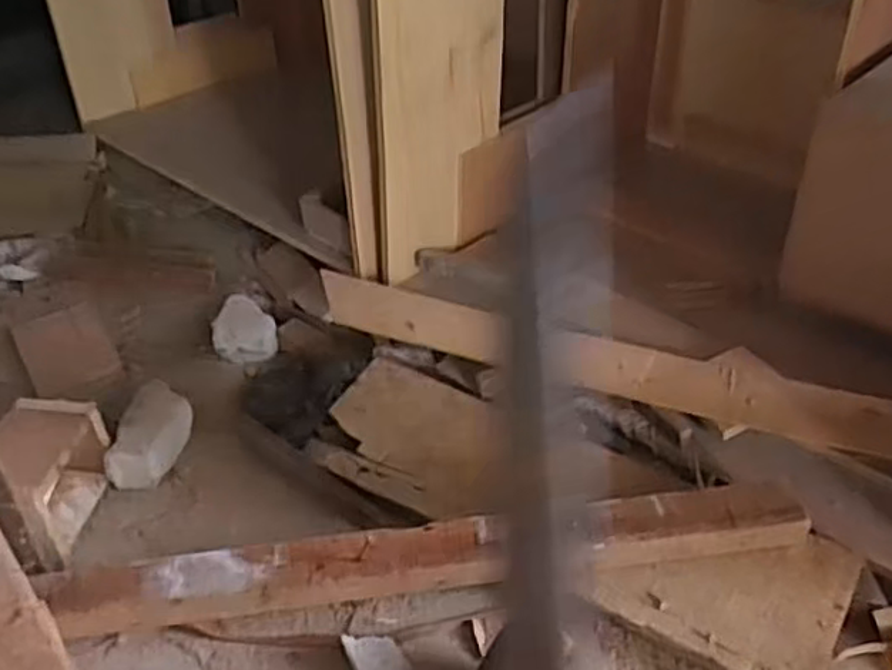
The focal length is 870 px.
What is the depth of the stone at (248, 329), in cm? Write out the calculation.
Endpoints: (242, 293), (242, 365)
Actual size ≈ 11.0 cm
Size in pixels = 365 − 293 = 72 px
Depth = focal length × actual size / size in pixels = 870 × 11.0 / 72 = 132.9 cm
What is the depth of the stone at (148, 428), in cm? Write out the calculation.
Endpoints: (176, 392), (119, 489)
Actual size ≈ 14.9 cm
Size in pixels = √((176 − 119)² + (489 − 392)²) = 113 px
Depth = focal length × actual size / size in pixels = 870 × 14.9 / 113 = 114.7 cm
